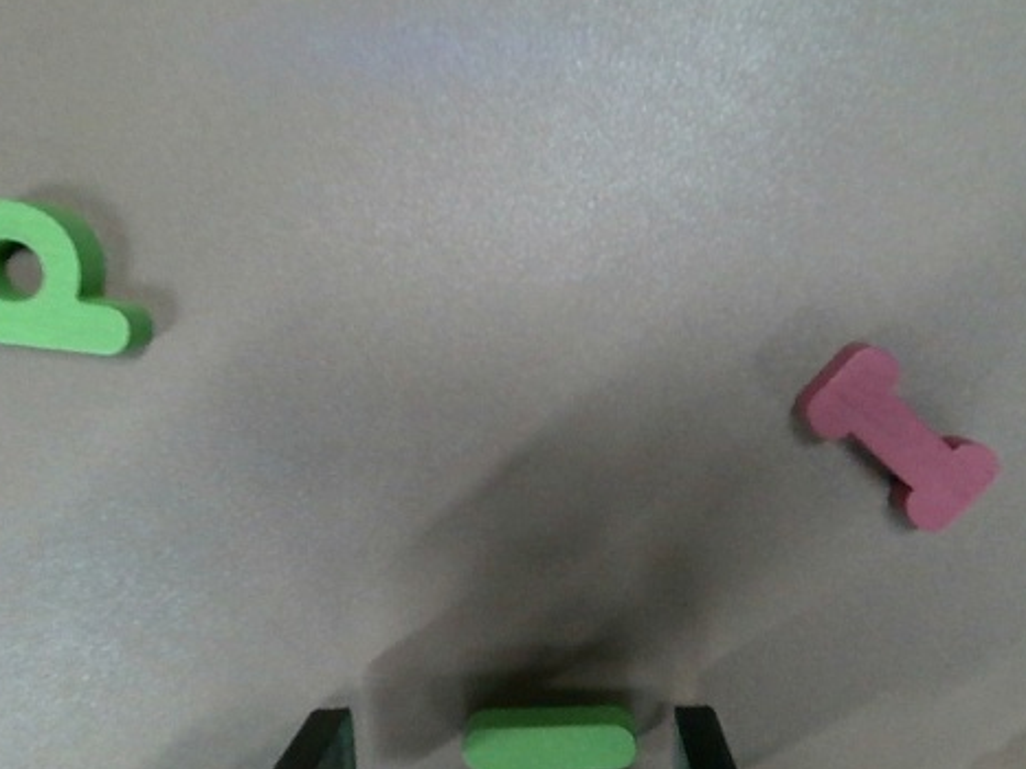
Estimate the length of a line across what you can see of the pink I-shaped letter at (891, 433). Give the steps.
Actual size ≈ 3.4 cm
Edge pixels: (823, 370), (969, 506)
Apparent size = √((969 - 823)² + (506 - 370)²) = 200 px
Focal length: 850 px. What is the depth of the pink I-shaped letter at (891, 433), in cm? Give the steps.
Distance = focal length · actual size / apparent size = 850 · 3.4 / 200 = 14.4 cm
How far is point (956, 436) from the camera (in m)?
0.15
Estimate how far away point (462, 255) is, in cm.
14.5
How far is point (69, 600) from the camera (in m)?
0.16
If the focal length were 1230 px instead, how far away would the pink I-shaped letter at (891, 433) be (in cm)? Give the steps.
Distance = focal length · actual size / apparent size = 1230 · 3.4 / 200 = 20.9 cm
